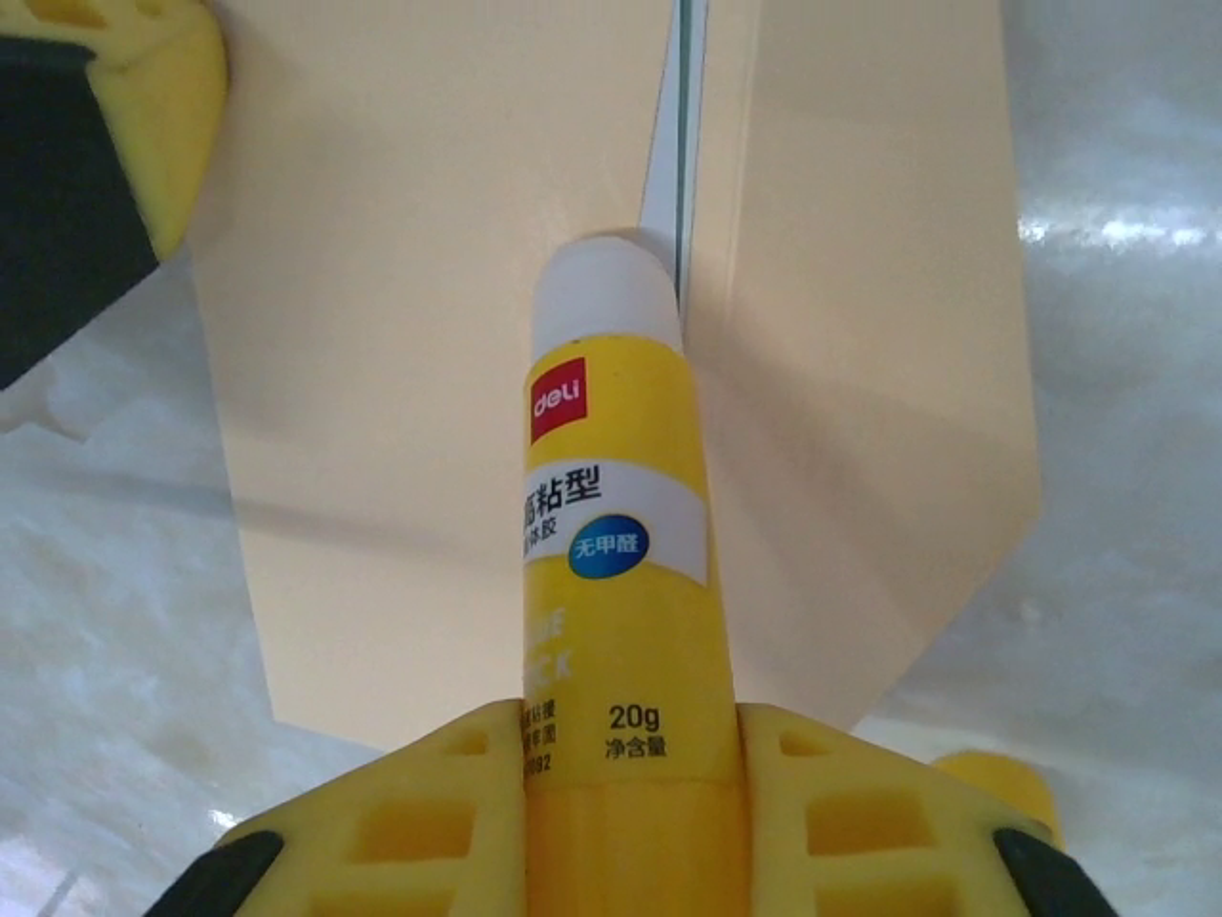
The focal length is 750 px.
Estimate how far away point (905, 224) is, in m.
0.11
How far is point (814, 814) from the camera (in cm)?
6.7
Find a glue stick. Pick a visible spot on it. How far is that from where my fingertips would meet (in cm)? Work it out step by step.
Where the fingertips would meet: pixel (616, 750), depth ≈ 9.3 cm
Glue stick: pixel (615, 554), depth ≈ 8.3 cm
Forward = object depth − fingertip depth = 8.3 − 9.3 = -1.0 cm
Right of the fingertips ≈ 0.0 cm
Down from the fingertips ≈ -2.6 cm
Distance = √(forward² + right² + down²) = √((-1.0)² + 0.0² + (-2.6)²) = 2.8 cm
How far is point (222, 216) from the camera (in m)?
0.14
